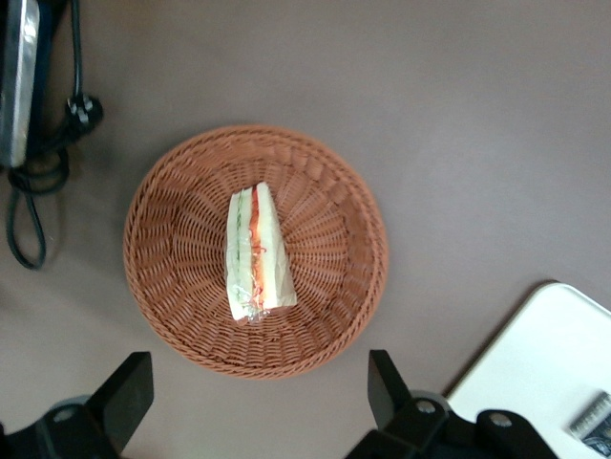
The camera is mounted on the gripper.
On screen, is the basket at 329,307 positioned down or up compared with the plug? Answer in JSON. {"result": "down"}
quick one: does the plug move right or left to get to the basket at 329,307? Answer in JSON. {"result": "right"}
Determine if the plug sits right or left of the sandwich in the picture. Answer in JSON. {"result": "left"}
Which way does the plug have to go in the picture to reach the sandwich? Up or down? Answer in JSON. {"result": "down"}
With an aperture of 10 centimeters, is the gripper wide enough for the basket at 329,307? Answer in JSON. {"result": false}
